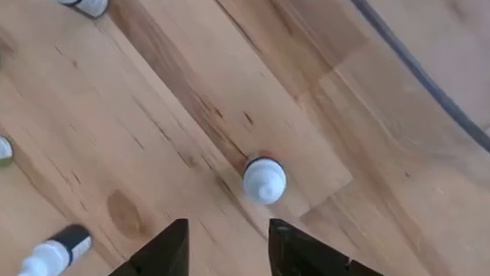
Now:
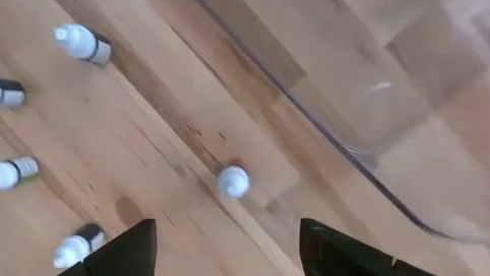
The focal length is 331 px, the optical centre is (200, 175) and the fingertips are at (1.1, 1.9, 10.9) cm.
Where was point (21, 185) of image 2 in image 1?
out of view
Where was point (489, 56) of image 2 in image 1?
out of view
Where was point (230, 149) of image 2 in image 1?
[259, 137]
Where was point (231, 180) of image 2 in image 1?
[263, 179]
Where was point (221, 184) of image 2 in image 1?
[248, 183]
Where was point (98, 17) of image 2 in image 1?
out of view
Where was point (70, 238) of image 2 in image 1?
[45, 245]
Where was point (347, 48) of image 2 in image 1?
[432, 2]
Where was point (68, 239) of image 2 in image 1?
[42, 246]
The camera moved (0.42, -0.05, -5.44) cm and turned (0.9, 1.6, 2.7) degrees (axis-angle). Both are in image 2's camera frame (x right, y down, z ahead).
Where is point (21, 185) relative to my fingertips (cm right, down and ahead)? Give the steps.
Same point in image 1: out of view, so can't triangulate
Depth ≈ 24.6 cm
Right of the camera = (x − centre x) × depth ÷ focal length = (21 − 200) × 24.6 ÷ 331 = -13.3 cm
Down from the camera = (y − centre y) × depth ÷ focal length = (185 − 175) × 24.6 ÷ 331 = 0.7 cm
From the fingertips = (right, down, depth) − fingertips = (-13.3, 0.7, 24.6) − (1.1, 1.9, 10.9) = (-14.4, -1.2, 13.7) cm
Between the fingers? no
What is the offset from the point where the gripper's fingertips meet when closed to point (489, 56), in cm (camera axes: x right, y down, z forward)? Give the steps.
Same point in image 1: out of view, so can't triangulate
Depth ≈ 19.3 cm
Right of the camera ≈ 17.1 cm
Down from the camera ≈ -7.0 cm
From the fingertips = (right, down, depth) − fingertips = (17.1, -7.0, 19.3) − (1.1, 1.9, 10.9) = (16.0, -8.9, 8.4) cm
Between the fingers? no
